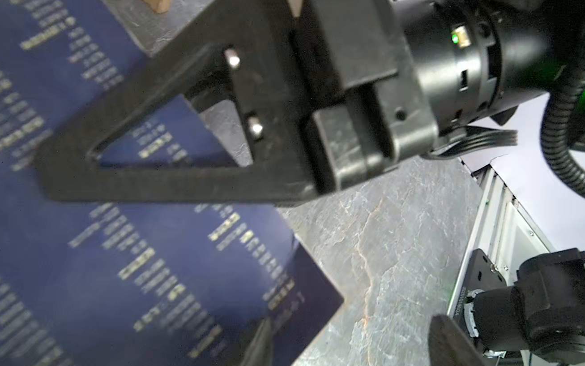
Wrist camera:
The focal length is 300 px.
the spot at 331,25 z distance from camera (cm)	7.2
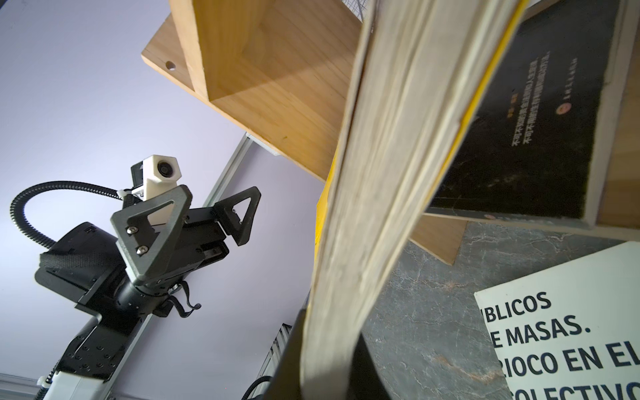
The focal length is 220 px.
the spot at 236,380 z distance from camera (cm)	69.1
